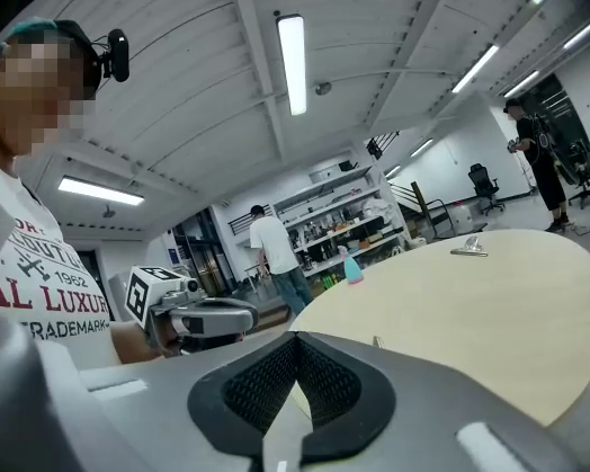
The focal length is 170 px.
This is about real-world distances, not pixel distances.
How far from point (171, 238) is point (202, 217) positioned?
3.927 ft

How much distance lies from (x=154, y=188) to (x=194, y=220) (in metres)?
2.89

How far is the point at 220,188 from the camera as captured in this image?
3.19 metres

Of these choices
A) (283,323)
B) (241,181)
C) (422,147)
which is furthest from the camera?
(422,147)

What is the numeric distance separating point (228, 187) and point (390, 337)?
3464 mm

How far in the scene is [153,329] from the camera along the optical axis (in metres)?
0.16

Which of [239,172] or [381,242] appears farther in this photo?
[239,172]

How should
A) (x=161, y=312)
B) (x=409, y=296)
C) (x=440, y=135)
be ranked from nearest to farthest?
(x=161, y=312), (x=409, y=296), (x=440, y=135)

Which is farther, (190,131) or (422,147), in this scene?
(422,147)

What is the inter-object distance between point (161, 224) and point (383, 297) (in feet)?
14.19

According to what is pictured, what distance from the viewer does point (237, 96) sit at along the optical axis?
5.260 feet

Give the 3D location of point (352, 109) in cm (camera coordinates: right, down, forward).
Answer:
(101.4, -224.4, 255.2)

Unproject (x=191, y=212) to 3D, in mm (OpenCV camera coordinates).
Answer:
(-2181, -514, 3291)

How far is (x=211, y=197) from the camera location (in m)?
3.17

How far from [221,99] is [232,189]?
1.84 meters

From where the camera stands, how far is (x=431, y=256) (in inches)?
25.46

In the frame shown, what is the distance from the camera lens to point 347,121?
284.5 centimetres

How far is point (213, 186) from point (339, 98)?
2757 millimetres

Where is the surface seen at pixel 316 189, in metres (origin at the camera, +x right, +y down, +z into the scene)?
(0.382, -0.809, 2.911)

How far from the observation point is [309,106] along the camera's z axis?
7.213 feet

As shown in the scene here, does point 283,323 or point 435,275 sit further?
point 283,323

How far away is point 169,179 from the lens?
2370 millimetres

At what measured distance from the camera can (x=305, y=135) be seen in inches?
114.33
